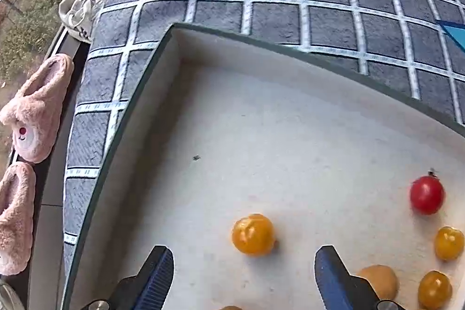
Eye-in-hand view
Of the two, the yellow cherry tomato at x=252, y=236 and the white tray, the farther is the white tray.
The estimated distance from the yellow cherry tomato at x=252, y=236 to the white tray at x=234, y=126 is 6.3 centimetres.
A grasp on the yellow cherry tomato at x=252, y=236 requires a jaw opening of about 2.1 centimetres.
